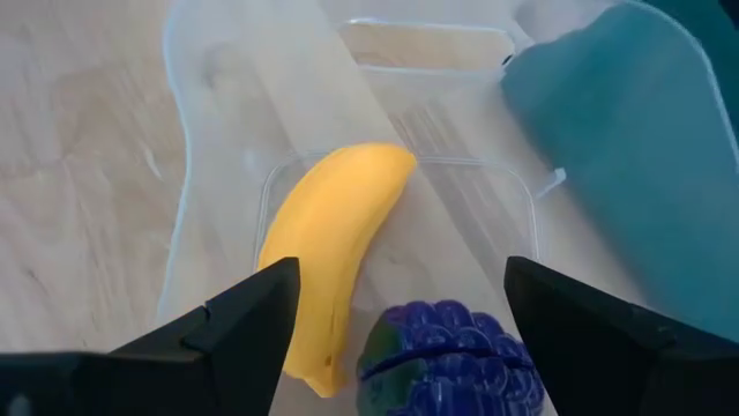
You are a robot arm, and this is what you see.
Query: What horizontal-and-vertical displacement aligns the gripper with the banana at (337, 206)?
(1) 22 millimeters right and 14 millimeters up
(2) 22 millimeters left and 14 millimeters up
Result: 2
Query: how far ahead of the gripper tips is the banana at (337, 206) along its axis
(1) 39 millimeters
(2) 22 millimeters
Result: 2
